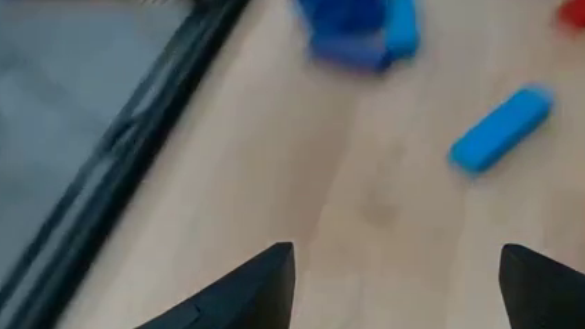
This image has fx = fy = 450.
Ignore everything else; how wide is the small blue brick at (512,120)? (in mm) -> 27
